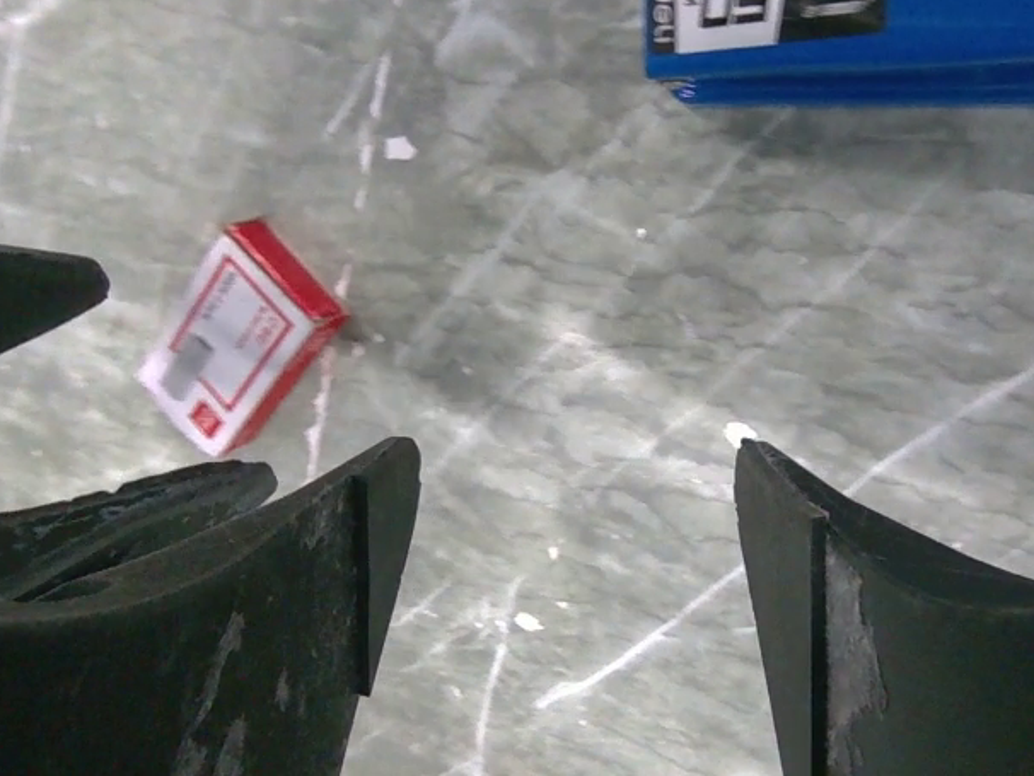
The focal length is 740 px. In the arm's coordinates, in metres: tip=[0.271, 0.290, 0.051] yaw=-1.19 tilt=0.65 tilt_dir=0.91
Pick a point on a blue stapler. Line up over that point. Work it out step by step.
Blue stapler: pixel (959, 21)
Where the gripper would land: (643, 386)
Error right in the image ≈ 0.060 m
Error up in the image ≈ 0.077 m
Image right, in the arm's axes = (cos(yaw), sin(yaw)) = (cos(-1.19), sin(-1.19)) = (0.372, -0.928)
Image up, in the arm's axes = (-sin(yaw), cos(yaw)) = (0.928, 0.372)
Move = error right × image right + error up × image up = 0.060 × (0.372, -0.928) + 0.077 × (0.928, 0.372) = (0.094, -0.027) m
Goal = tip + move = (0.271, 0.290) + (0.094, -0.027) = (0.365, 0.263) m
Length of the move = √(0.094² + (-0.027)²) = 0.098 m
Lined up already (within 0.02 m)? 0.098 ≥ 0.02, so no
